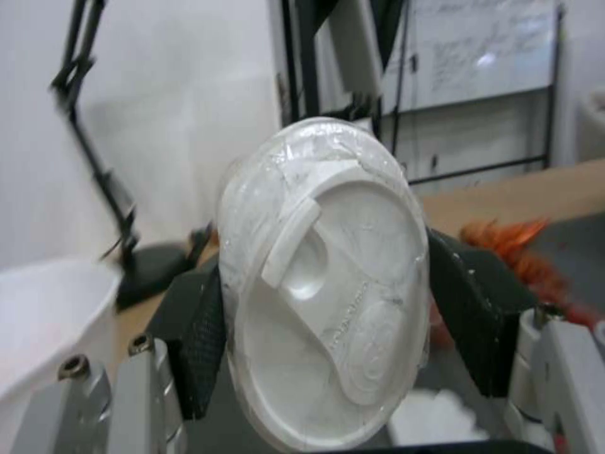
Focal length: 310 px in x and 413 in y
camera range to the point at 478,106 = 8.9ft.
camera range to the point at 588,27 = 8.2ft.
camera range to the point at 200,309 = 0.3ft.
